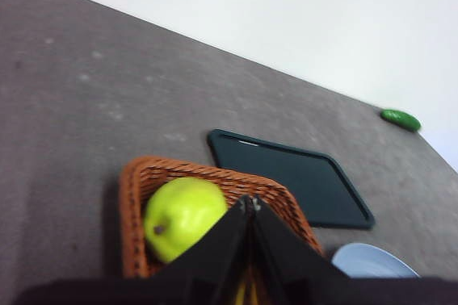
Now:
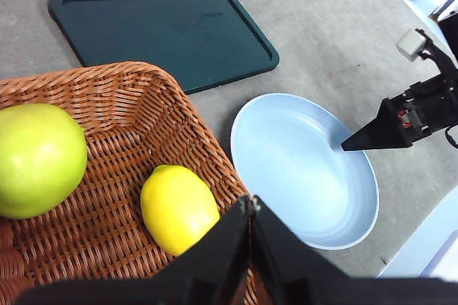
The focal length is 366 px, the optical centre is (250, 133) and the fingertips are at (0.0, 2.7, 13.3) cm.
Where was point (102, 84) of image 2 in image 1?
[242, 187]
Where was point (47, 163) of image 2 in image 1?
[203, 220]
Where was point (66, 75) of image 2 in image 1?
[223, 172]
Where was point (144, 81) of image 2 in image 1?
[272, 195]
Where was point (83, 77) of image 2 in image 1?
[233, 177]
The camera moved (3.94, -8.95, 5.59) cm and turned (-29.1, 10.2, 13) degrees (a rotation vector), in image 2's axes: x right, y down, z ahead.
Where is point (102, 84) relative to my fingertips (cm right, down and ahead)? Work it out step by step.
Same point in image 1: (242, 187)
Lens distortion: small
With the camera's turn undone = (242, 187) rotated by (29.1, -10.2, -13) degrees = (163, 4)
Shift in y = 4 - 84 = -80 px
Pixels from centre = 4 - 133 = -129 px
Depth = (focal length · move down - pixels from centre · move ahead) / shift = (366 · (-8.95) - (-129) · 5.59) / (-80) = (-3275.7 - (-721.11)) / (-80) = -2554.59 / (-80) = 31.9 cm
Right of the camera = (x - centre x) · depth / focal length = (102 - 250) · 31.9 / 366 = -12.9 cm
Down from the camera = (y - centre y) · depth / focal length = (84 - 133) · 31.9 / 366 = -4.3 cm
From the fingertips = (right, down, depth) - fingertips = (-12.9, -4.3, 31.9) - (0.0, 2.7, 13.3) = (-12.9, -7.0, 18.6) cm
Between the fingers? no
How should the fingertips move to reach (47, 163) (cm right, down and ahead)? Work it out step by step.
Same point in image 1: (203, 220)
Lens distortion: small
With the camera's turn undone = (203, 220) rotated by (29.1, -10.2, -13) degrees = (133, 48)
Shift in y = 48 - 163 = -115 px
Pixels from centre = 48 - 133 = -85 px
Depth = (focal length · move down - pixels from centre · move ahead) / shift = (366 · (-8.95) - (-85) · 5.59) / (-115) = (-3275.7 - (-475.15)) / (-115) = -2800.55 / (-115) = 24.4 cm
Right of the camera = (x - centre x) · depth / focal length = (47 - 250) · 24.4 / 366 = -13.5 cm
Down from the camera = (y - centre y) · depth / focal length = (163 - 133) · 24.4 / 366 = 2.0 cm
From the fingertips = (right, down, depth) - fingertips = (-13.5, 2.0, 24.4) - (0.0, 2.7, 13.3) = (-13.5, -0.7, 11.1) cm
Between the fingers? no
